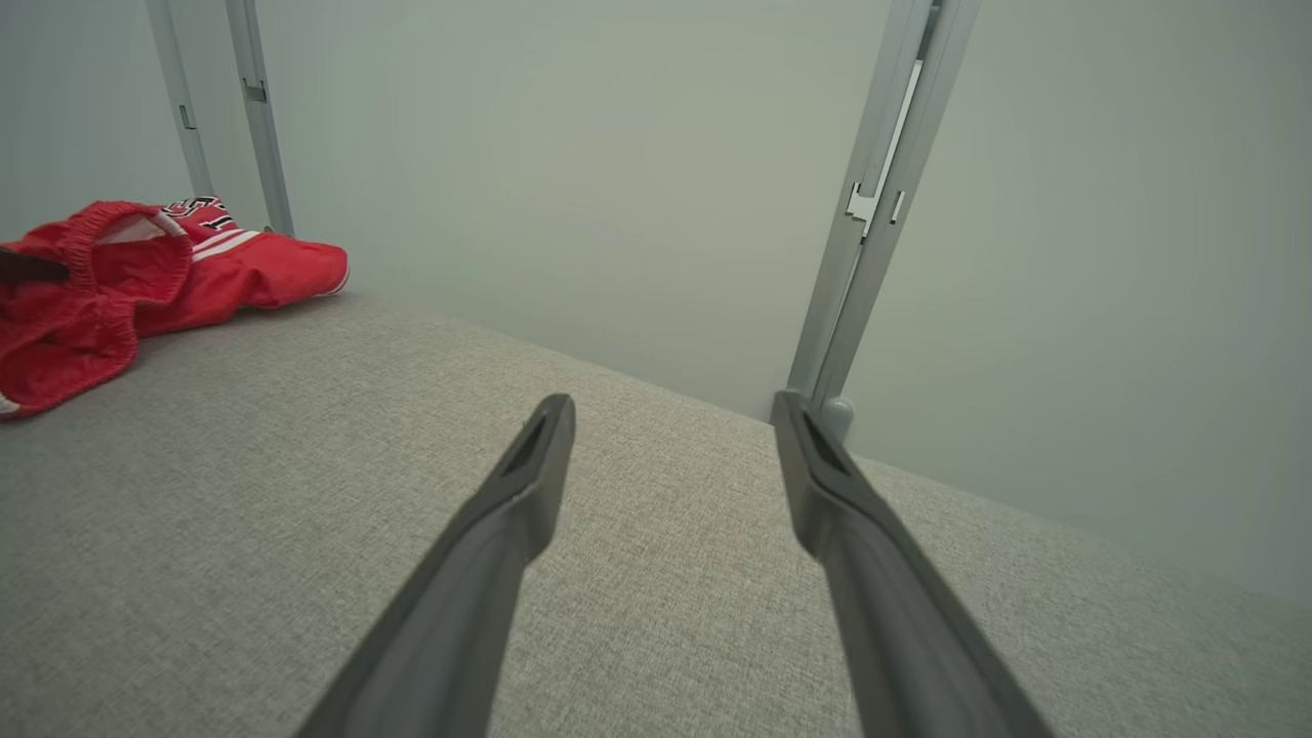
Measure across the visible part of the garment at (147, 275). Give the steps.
True size ≈ 8.8 cm
Edges: (118, 202), (171, 333)
Apparent size = √((171 - 118)² + (333 - 202)²) = 141 px
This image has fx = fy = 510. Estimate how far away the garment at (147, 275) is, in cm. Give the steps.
Depth = focal length × true size / apparent size = 510 × 8.8 / 141 = 31.8 cm
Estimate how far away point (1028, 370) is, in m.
0.52
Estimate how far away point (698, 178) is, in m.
0.57
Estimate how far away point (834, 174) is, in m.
0.52
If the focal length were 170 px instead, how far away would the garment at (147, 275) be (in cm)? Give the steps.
Depth = focal length × true size / apparent size = 170 × 8.8 / 141 = 10.6 cm
